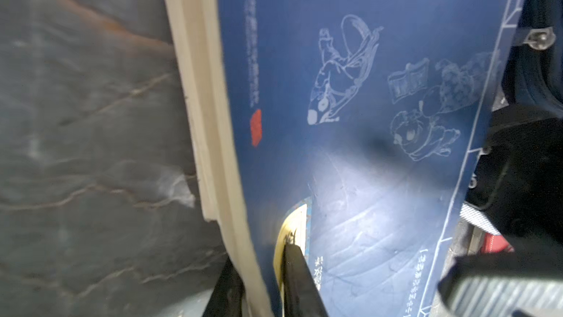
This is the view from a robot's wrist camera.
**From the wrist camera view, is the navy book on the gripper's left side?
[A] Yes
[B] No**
B

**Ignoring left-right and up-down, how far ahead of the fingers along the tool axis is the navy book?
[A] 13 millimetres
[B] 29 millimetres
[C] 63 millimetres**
B

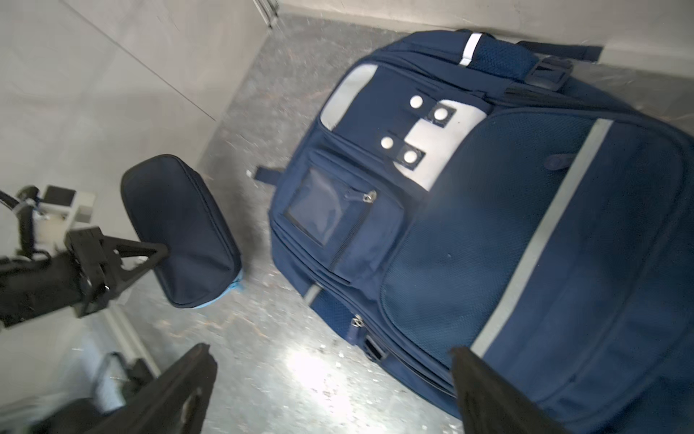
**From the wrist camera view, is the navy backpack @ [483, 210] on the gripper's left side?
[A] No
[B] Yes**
A

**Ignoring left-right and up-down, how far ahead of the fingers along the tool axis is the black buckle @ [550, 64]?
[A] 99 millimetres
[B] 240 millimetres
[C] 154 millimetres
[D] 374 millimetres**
B

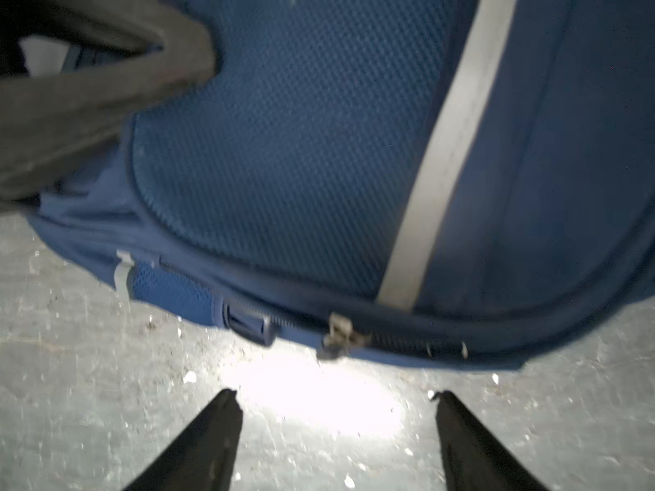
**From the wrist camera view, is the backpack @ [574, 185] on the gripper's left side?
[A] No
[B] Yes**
A

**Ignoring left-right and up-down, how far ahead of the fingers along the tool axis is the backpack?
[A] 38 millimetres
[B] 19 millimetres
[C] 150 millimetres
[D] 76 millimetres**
B

